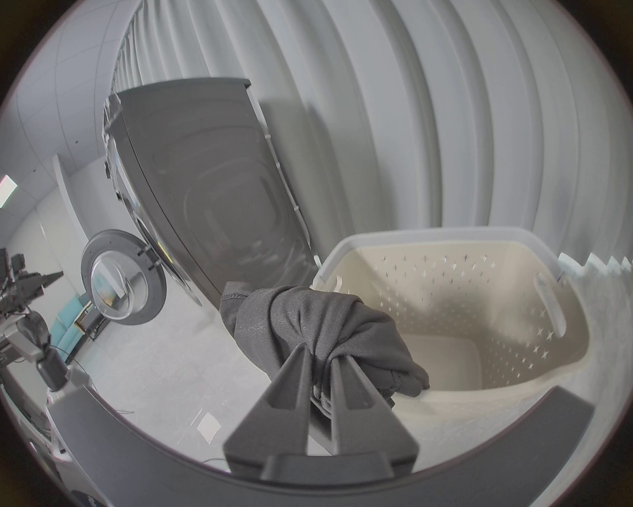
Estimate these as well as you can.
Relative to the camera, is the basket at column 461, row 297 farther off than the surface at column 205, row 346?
no
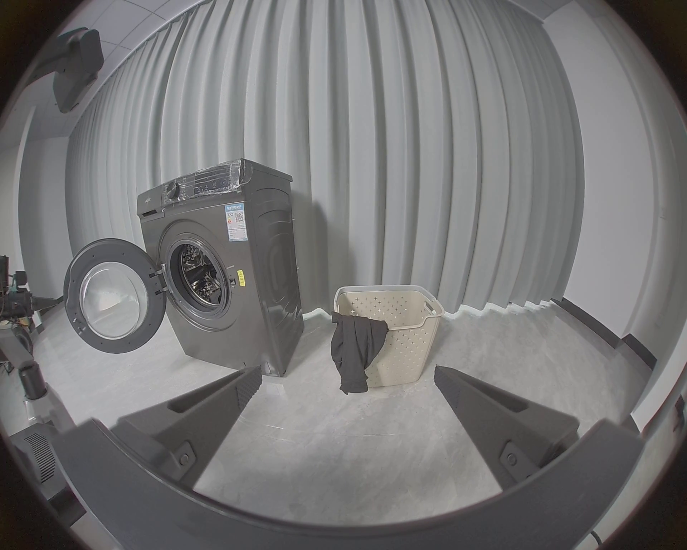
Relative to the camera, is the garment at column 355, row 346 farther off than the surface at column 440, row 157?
no
